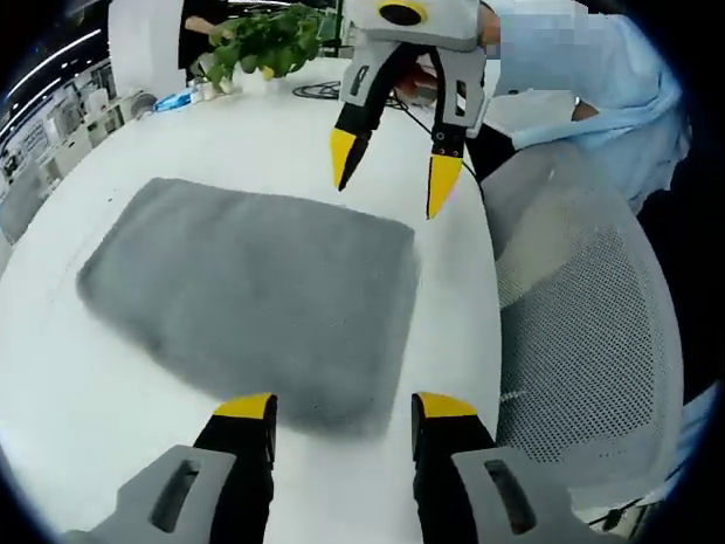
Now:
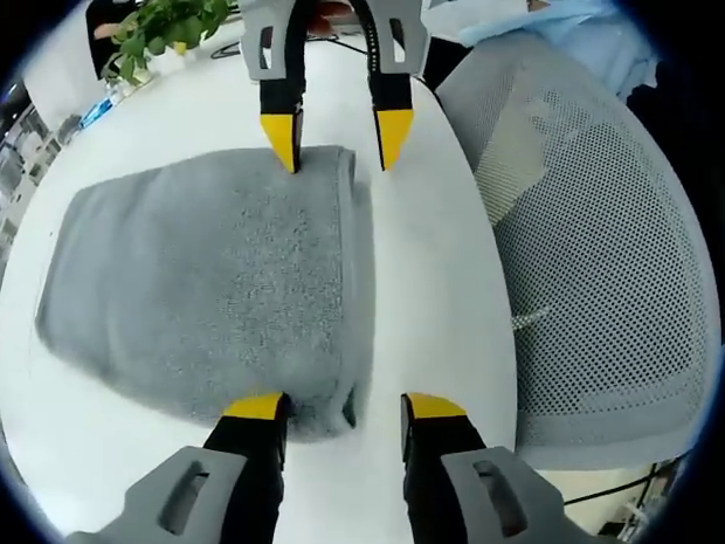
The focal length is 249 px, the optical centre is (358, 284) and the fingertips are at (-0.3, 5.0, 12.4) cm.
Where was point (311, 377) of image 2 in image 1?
[348, 387]
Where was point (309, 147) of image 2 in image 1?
[379, 217]
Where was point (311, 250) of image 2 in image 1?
[366, 289]
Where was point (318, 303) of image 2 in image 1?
[363, 330]
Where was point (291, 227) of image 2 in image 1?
[354, 269]
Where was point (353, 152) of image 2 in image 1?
[413, 231]
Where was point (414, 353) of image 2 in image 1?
[429, 387]
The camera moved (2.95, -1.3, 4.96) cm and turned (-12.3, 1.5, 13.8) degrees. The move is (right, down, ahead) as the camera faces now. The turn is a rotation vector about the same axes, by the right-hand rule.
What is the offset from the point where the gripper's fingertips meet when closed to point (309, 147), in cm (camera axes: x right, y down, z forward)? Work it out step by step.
Match in image 1: (379, 217)
Lens distortion: too large to triangulate
Estimated depth ≈ 16.3 cm
Right of the camera ≈ -3.7 cm
Down from the camera ≈ -10.2 cm
Offset = (right, down, depth) − fingertips = (-3.7, -10.2, 16.3) − (-0.3, 5.0, 12.4) = (-3.4, -15.2, 3.9) cm
Would closing now pinch that exact spot? no
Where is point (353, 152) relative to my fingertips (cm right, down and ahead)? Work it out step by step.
Match in image 1: (413, 231)
Lens distortion: small
Without the rotation = (413, 231) rotated by (12.3, -1.5, -13.8) degrees = (388, 160)
Shift in x = 388 − 353 = 35 px
Pixels from centre = 388 − 358 = 30 px
Depth = (focal length × move right − pixels from centre × move ahead) / shift = (249 × 2.95 − 30 × 4.96) / 35 = (734.55 − 148.8) / 35 = 585.75 / 35 = 16.7 cm
Right of the camera ≈ -0.4 cm
Down from the camera ≈ -9.8 cm
Offset = (right, down, depth) − fingertips = (-0.4, -9.8, 16.7) − (-0.3, 5.0, 12.4) = (-0.1, -14.8, 4.3) cm
Would closing now pinch that exact spot? no
